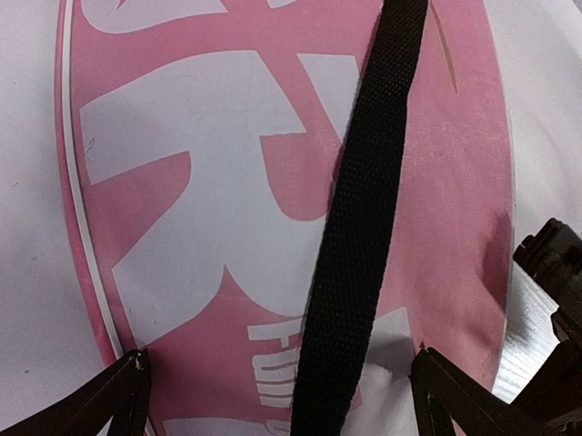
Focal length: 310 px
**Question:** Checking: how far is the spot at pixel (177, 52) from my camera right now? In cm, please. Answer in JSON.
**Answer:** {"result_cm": 10.3}

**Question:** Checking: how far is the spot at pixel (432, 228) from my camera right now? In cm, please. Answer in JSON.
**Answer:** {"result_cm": 11.4}

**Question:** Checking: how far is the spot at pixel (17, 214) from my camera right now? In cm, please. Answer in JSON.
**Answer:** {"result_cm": 9.0}

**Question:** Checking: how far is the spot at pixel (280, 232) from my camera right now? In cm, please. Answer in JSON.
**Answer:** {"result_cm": 10.3}

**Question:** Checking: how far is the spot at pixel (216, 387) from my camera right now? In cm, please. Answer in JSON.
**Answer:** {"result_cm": 9.9}

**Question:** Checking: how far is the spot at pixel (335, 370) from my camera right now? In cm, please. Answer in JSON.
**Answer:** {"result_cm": 10.1}

